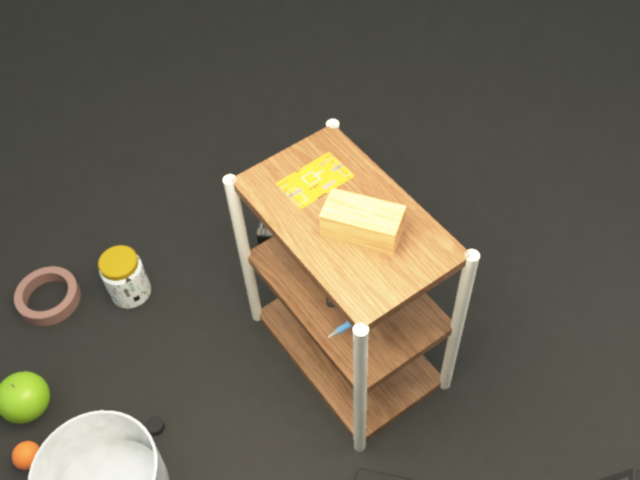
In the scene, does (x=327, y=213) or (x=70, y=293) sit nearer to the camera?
(x=327, y=213)

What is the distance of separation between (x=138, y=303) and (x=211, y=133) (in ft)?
1.351

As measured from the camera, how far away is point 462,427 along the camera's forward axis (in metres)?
1.100

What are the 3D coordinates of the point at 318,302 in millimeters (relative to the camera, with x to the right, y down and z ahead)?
(-2, 86, 1030)

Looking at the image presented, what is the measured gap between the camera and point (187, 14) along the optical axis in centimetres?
171.8

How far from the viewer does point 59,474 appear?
1.067 meters

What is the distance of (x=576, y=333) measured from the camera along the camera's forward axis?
1.186m

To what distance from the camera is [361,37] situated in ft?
5.397

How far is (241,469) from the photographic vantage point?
1075mm

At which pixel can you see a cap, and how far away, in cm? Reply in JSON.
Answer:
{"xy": [155, 425], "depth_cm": 110.5}

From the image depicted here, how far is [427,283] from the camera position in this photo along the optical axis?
0.848 meters

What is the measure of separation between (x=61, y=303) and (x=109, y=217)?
0.204m

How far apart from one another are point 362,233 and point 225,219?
21.28 inches

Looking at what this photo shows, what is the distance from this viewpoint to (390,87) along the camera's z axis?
1545mm

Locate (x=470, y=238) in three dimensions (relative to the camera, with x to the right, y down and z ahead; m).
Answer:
(0.264, -0.003, 1.306)

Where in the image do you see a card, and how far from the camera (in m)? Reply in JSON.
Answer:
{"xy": [314, 180], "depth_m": 0.946}

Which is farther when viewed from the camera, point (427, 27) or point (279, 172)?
point (427, 27)

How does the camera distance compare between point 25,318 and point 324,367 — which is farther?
point 25,318

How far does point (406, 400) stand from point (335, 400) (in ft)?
0.348
